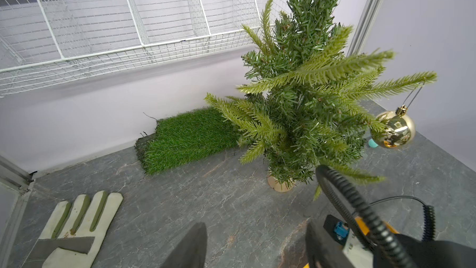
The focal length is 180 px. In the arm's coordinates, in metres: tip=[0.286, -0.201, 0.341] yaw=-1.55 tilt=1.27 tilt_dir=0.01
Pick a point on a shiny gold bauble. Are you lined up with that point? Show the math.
Shiny gold bauble: pixel (398, 134)
Going straight down, the gripper lands: below the image
Error right in the image ≈ 0.222 m
Error up in the image ≈ 0.153 m
Image right, in the arm's axes = (cos(yaw), sin(yaw)) = (cos(-1.55), sin(-1.55)) = (0.021, -1.000)
Image up, in the arm's axes = (-sin(yaw), cos(yaw)) = (1.000, 0.021)
Move = error right × image right + error up × image up = 0.222 × (0.021, -1.000) + 0.153 × (1.000, 0.021) = (0.158, -0.219) m
Target = tip + move = (0.286, -0.201) + (0.158, -0.219) = (0.444, -0.420) m
Length of the move = √(0.158² + (-0.219)²) = 0.270 m
Lined up (within 0.02 m)? 0.270 ≥ 0.02, so no
